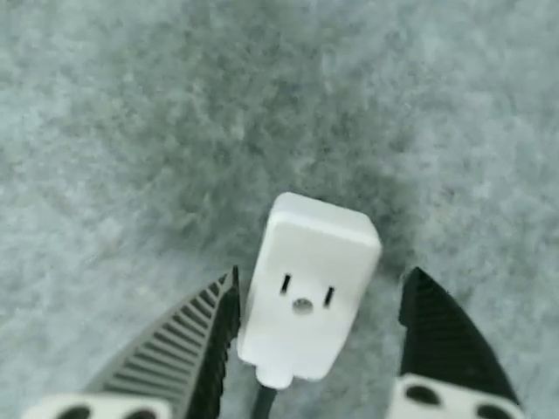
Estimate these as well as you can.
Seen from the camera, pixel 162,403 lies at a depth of 7.2 centimetres.
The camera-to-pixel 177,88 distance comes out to 11.9 centimetres.
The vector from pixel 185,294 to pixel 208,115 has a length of 6.0 centimetres.
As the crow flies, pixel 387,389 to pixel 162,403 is 9.2 centimetres.
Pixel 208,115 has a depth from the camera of 12.1 centimetres.
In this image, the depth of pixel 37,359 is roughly 14.1 centimetres.
